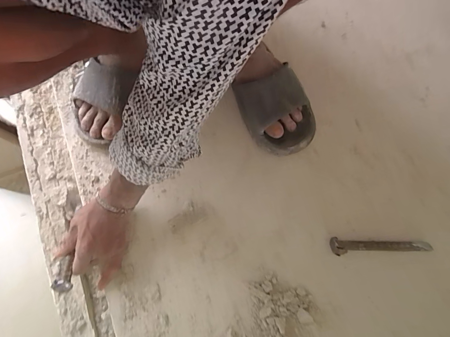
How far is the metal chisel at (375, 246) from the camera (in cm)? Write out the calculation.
Endpoints: (329, 246), (432, 246)
Physical span ~ 16.7 cm
Apparent span = 432 - 329 = 103 px
Focal length ~ 290 px
Distance = focal length * physical span / apparent span = 290 * 16.7 / 103 = 47.0 cm
